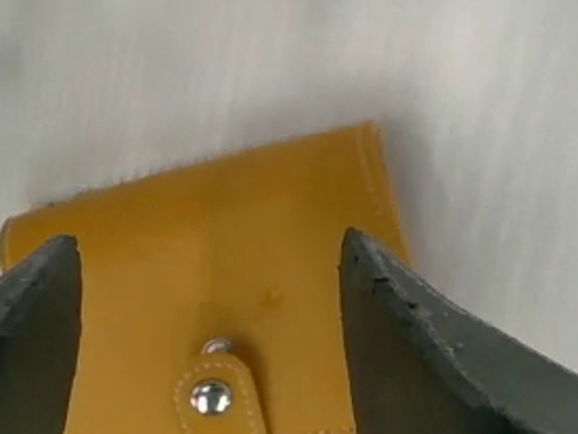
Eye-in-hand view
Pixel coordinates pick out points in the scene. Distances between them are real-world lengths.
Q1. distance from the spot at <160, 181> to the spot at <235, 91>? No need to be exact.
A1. About 3 cm.

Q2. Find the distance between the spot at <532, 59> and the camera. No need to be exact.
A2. It's 19 cm away.

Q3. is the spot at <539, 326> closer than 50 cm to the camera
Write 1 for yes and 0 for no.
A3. 1

